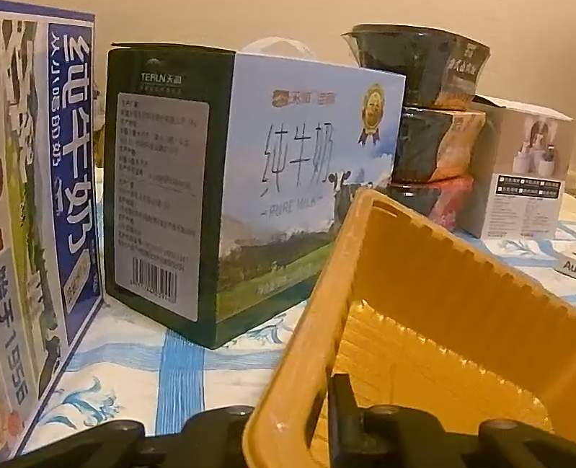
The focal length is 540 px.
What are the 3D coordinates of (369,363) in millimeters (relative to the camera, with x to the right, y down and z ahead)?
(42, 68, 272)

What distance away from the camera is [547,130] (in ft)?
2.135

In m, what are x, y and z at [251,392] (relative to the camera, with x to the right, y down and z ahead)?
(-0.023, 0.098, 0.322)

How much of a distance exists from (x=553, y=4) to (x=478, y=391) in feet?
4.173

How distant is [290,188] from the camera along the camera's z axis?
39.3cm

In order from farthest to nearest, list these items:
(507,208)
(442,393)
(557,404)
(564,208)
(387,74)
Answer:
1. (564,208)
2. (507,208)
3. (387,74)
4. (557,404)
5. (442,393)

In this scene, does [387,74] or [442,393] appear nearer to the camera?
[442,393]

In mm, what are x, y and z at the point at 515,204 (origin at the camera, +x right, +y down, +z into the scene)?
(303, -41, 674)

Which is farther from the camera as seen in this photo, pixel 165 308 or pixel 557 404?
pixel 165 308

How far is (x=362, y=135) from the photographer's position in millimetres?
472

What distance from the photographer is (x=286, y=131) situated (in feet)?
1.220

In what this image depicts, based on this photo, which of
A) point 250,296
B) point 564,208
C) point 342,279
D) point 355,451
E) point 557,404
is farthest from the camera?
point 564,208

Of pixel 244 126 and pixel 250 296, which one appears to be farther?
pixel 250 296

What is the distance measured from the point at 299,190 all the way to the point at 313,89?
0.249 ft

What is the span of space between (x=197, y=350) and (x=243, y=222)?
0.094 m

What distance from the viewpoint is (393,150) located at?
0.537 m

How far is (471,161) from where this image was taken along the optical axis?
2.244ft

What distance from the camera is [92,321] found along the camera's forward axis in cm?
38.3

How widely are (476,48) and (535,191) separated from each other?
0.725 feet

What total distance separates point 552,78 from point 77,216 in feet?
4.288

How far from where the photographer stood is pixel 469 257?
12.65 inches

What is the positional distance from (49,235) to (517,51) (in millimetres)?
1274

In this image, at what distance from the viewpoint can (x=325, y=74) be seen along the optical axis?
15.54 inches
